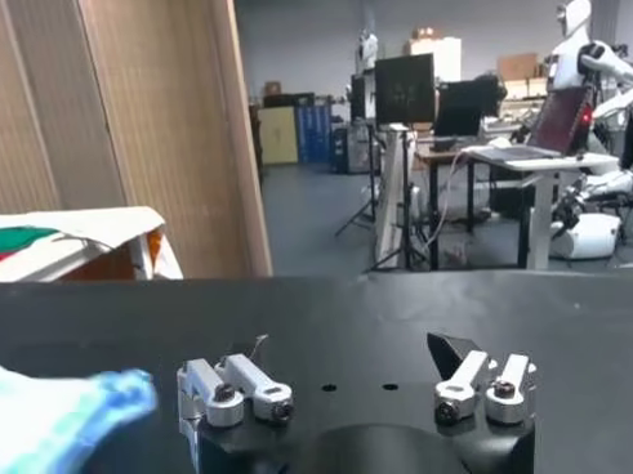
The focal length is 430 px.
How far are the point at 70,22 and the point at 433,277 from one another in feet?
6.006

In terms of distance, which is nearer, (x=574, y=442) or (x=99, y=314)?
(x=574, y=442)

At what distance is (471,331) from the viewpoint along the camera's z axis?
462 mm

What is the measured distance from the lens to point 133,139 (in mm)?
1836

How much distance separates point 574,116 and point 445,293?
4.292 ft

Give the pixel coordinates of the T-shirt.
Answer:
(5, 399)

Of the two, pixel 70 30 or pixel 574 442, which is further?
pixel 70 30

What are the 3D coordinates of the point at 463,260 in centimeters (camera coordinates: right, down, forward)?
(95.1, 15.5, 270.7)

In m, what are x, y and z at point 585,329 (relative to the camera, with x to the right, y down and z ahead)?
(0.291, 0.099, 0.443)

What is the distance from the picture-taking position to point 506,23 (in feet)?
19.328

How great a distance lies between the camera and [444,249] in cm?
299.2

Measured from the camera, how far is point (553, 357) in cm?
40.4

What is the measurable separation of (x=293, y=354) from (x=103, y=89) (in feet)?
5.577

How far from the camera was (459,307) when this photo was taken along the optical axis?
51.4cm

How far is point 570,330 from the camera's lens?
1.455 ft

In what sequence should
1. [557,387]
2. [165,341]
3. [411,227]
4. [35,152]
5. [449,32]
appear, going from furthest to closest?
[449,32], [411,227], [35,152], [165,341], [557,387]

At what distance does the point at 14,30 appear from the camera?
192.3 centimetres

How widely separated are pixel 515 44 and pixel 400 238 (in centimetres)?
491.2
